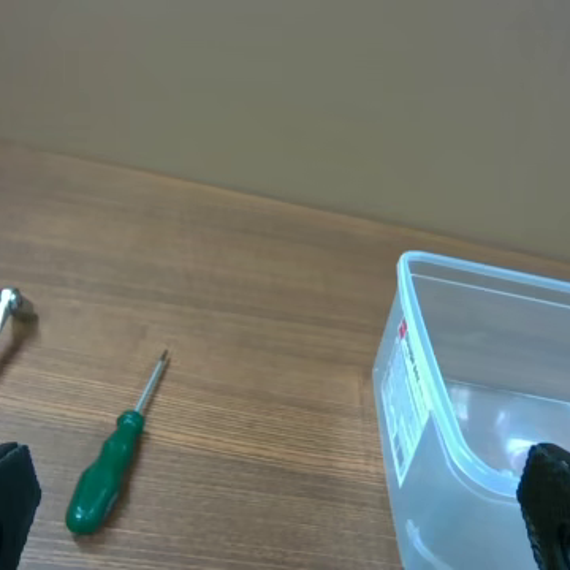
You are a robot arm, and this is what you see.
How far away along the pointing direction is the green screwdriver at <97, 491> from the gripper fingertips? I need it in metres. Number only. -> 0.106
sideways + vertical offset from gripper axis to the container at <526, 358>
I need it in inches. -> right 7.1 and down 5.6
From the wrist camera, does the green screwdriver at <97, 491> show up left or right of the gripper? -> left
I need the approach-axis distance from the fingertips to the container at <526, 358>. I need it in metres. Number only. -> 0.245
